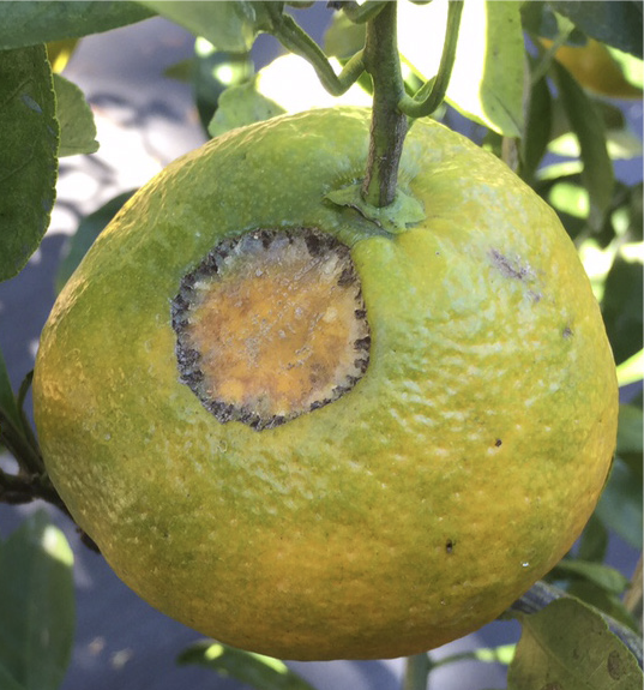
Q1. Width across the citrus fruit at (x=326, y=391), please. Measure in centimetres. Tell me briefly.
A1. The citrus fruit at (x=326, y=391) has a width of 7.3 cm.

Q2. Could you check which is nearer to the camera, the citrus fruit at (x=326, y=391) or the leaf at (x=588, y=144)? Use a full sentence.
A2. Measured from the camera, the closer of the citrus fruit at (x=326, y=391) and the leaf at (x=588, y=144) is the citrus fruit.

